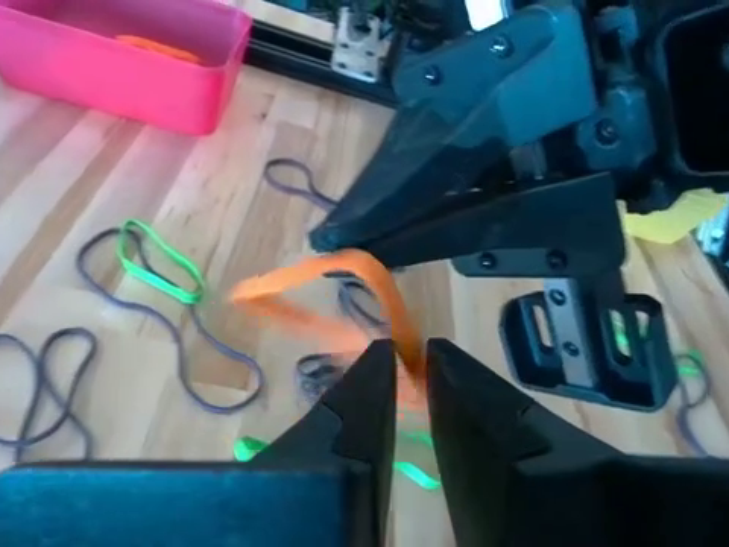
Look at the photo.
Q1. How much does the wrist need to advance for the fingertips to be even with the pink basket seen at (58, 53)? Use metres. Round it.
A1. Around 0.31m.

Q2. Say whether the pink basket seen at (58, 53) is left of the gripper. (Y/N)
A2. Y.

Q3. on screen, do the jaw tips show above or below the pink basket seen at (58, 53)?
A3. Below.

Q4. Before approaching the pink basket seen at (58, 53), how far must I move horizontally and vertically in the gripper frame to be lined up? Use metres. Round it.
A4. Left 0.25m, up 0.09m.

